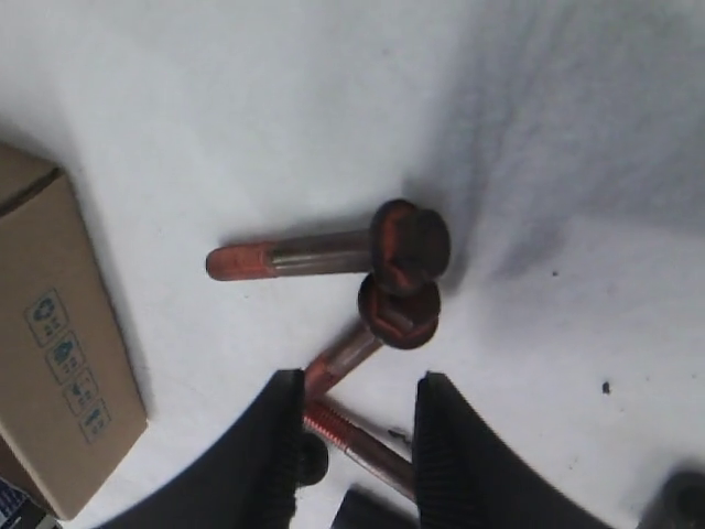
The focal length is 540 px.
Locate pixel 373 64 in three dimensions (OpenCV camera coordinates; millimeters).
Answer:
(3, -34, 105)

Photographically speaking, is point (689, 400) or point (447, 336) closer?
point (689, 400)

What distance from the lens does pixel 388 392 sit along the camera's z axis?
0.562 feet

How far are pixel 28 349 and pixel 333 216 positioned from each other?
118 millimetres

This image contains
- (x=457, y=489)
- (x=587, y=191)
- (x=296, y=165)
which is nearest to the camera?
(x=457, y=489)

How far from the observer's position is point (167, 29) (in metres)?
0.123

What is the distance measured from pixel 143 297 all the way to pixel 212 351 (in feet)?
0.109

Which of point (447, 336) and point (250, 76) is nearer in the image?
point (250, 76)

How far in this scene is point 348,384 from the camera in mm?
179

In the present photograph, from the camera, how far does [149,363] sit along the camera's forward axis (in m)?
0.244

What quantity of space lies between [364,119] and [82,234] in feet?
0.396

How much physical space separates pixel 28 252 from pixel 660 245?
0.169 metres

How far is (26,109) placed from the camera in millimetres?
168

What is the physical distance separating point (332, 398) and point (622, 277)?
11.3 centimetres

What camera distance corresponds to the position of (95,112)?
0.505 ft

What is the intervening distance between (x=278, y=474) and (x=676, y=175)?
0.081m

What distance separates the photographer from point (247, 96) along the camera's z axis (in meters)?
0.124

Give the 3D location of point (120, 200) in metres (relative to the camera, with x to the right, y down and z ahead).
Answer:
(-0.076, -0.013, 0.175)

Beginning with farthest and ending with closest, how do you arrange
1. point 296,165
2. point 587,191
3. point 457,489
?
1. point 296,165
2. point 587,191
3. point 457,489

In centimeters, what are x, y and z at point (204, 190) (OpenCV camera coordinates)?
(-4.3, -1.4, 15.2)

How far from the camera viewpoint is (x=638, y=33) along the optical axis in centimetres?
8.2

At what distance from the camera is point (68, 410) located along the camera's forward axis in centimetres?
20.5
